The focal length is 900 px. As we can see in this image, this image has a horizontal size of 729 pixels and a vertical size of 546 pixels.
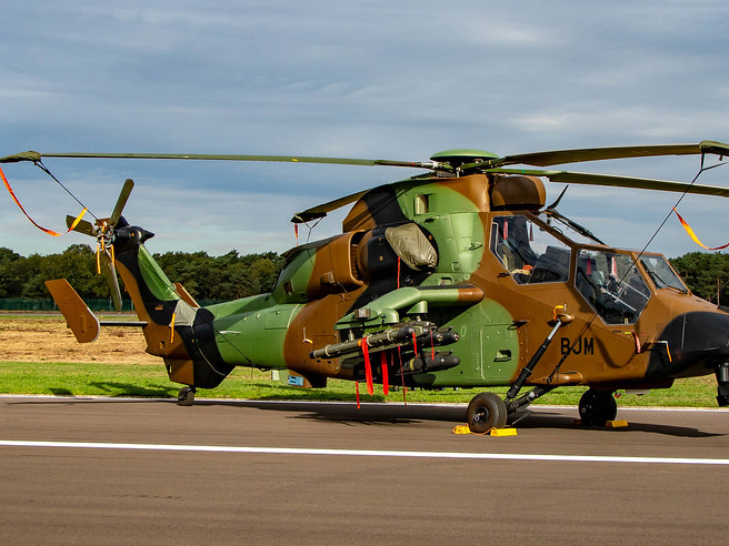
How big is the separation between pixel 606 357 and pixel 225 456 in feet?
17.8

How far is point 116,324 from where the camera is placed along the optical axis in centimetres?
1856

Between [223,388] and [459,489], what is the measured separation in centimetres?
1548

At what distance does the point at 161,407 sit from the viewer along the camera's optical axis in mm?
17984

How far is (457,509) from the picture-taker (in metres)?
7.41

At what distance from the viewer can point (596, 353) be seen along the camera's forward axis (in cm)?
1258

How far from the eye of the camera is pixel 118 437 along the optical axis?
12.8 meters

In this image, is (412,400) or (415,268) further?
(412,400)

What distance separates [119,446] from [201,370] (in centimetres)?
710

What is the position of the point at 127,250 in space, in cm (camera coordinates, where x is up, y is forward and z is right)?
(50, 2019, -517)

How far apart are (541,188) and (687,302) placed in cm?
321

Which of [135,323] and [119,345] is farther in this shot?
[119,345]

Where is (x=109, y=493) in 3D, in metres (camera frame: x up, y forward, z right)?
(-2.00, 8.39, -2.30)

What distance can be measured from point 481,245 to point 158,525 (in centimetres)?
812

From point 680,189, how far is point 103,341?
139ft

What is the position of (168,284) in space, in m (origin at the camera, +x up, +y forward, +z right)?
(-0.25, 19.92, -4.23)

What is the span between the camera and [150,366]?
3361 cm

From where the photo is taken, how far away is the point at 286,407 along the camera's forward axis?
18.1 metres

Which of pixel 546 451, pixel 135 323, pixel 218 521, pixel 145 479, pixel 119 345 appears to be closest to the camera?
pixel 218 521

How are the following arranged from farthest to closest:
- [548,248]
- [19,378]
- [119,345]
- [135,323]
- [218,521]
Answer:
[119,345]
[19,378]
[135,323]
[548,248]
[218,521]

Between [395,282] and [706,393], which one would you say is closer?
[395,282]

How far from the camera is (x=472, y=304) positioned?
45.6ft

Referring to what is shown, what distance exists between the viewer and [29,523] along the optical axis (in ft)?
23.6
